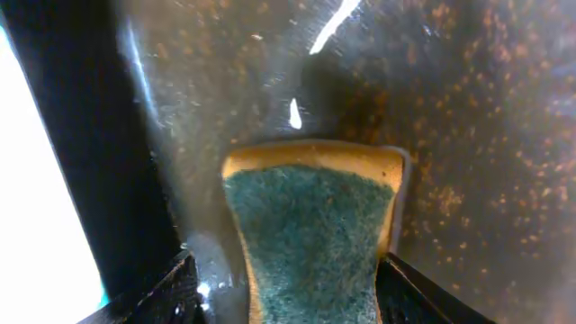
Between the spot at pixel (70, 236) and the black tray at pixel (468, 135), the one more in the foreground is the black tray at pixel (468, 135).
Relative to the camera, the spot at pixel (478, 119) sits at a depth of 9.1 cm.
The scene depth at the spot at pixel (20, 51) is 7.1 cm.
The depth of the spot at pixel (210, 202) is 11.5 cm.
In this photo, of the spot at pixel (373, 269) and the spot at pixel (160, 171), the one closer to the camera is the spot at pixel (373, 269).
The estimated depth of the spot at pixel (509, 229) from the camera is 9.8 cm.
